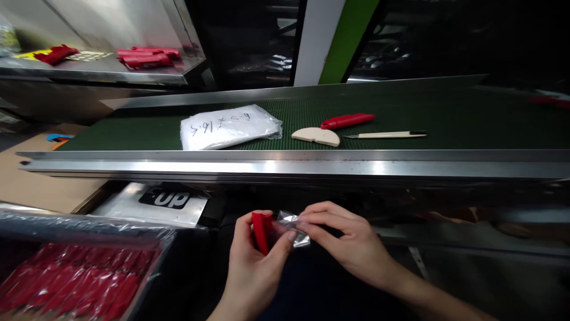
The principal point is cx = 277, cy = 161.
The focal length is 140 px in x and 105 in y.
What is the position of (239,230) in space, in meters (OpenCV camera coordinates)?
(-0.047, 0.114, 0.177)

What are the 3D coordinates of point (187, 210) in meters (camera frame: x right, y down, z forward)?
(-0.306, 0.224, 0.489)

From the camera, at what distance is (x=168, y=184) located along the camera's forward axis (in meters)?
0.537

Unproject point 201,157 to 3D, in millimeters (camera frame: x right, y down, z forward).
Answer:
(-152, -12, 289)

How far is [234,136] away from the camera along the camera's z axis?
316 millimetres

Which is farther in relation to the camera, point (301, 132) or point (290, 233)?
point (301, 132)

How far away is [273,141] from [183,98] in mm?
428

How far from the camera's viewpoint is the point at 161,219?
44.9cm

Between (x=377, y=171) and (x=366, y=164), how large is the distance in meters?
0.022

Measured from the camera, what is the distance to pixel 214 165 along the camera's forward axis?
0.929 ft

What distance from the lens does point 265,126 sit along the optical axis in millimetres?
332

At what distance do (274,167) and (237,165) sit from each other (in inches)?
2.88

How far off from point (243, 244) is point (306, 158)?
198 millimetres

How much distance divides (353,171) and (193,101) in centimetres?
56.8

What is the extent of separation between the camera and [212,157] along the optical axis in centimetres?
29.0

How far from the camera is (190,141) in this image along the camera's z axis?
319 mm

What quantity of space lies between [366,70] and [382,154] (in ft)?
2.797

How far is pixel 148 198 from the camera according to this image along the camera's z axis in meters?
0.505

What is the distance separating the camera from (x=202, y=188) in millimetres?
394
